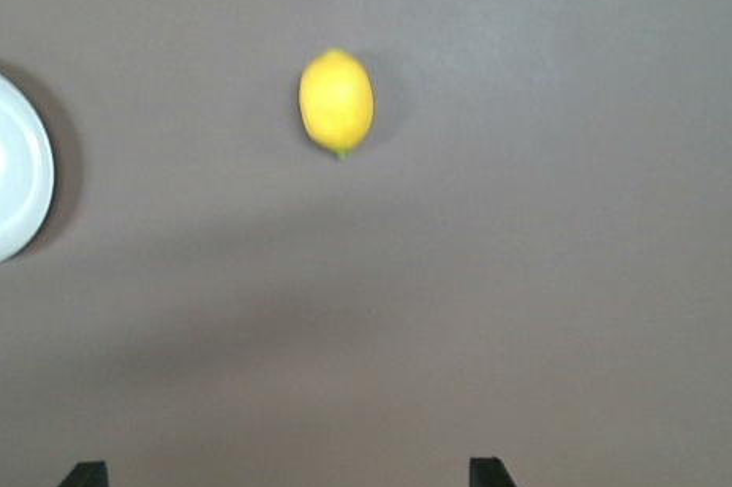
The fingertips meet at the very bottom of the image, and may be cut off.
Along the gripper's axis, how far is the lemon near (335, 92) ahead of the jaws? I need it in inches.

14.3 in

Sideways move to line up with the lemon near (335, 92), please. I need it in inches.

0.7 in to the right

